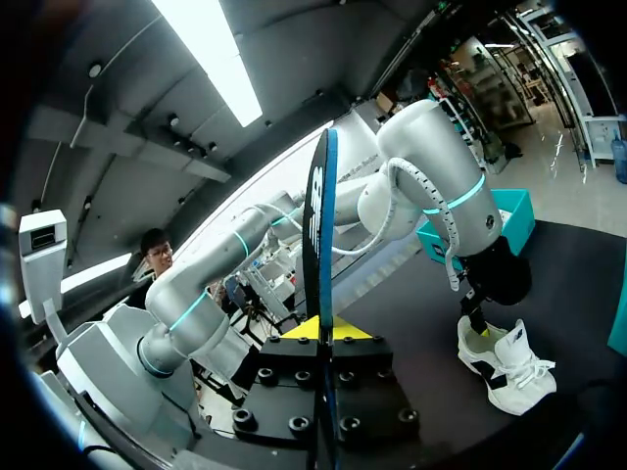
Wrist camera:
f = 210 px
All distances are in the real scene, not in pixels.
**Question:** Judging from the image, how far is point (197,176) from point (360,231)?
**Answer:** My estimate is 4.18 meters.

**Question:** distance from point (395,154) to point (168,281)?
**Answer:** Estimated: 0.45 meters.

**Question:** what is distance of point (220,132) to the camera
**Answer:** It's roughly 3.10 meters from the lens.

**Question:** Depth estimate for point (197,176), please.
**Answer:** About 3.94 meters.

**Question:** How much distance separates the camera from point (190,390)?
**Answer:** That's 0.38 meters.

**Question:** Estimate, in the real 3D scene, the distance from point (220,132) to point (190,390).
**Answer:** roughly 4.00 meters

